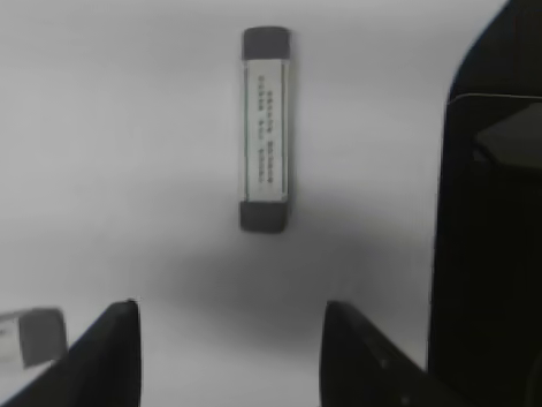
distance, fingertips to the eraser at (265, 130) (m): 0.08
